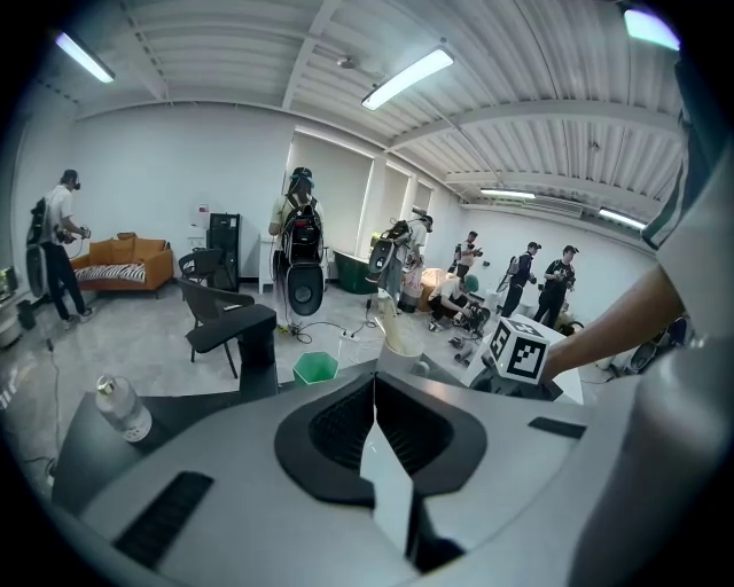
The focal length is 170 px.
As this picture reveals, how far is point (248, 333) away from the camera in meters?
0.160

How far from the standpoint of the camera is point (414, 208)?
12.511 ft

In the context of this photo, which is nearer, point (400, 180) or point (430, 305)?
point (430, 305)

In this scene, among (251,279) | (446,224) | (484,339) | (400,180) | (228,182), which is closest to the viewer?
(484,339)

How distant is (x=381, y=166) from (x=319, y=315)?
2.964 meters

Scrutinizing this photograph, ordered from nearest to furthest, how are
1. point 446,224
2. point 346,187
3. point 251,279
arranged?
point 251,279
point 346,187
point 446,224

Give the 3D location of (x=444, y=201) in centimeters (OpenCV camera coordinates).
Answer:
(198.3, -236.2, 404.4)

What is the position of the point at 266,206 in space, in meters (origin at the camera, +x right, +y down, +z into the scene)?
(-1.524, -1.254, 2.214)

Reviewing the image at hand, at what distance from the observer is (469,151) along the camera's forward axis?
7.359 feet

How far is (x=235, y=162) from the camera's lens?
170.1 centimetres

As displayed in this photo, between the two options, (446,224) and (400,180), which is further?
(446,224)

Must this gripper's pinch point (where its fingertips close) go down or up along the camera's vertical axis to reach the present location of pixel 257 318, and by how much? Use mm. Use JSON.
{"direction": "up", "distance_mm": 22}

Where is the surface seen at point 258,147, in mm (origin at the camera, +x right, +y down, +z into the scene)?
(-1572, -2051, 1788)

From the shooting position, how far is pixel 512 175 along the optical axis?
2.283 meters

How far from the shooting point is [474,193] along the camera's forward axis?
155.69 inches

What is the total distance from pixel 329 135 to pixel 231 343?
3.228 m

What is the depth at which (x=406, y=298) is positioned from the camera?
259.5 centimetres

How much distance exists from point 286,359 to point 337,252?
199.8cm

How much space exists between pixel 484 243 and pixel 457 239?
0.850 metres

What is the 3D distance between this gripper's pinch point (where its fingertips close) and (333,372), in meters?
0.178

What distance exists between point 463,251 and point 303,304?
12.264ft

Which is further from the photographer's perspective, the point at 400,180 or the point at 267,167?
the point at 400,180

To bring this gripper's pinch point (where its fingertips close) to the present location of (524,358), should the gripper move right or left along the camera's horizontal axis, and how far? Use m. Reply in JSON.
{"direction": "right", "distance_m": 0.202}

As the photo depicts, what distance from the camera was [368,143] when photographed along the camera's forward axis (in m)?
2.607

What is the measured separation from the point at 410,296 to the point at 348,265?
1.115m

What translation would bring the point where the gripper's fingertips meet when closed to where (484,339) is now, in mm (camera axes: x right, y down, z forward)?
(754, 272, 886)

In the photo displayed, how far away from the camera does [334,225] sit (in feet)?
9.739
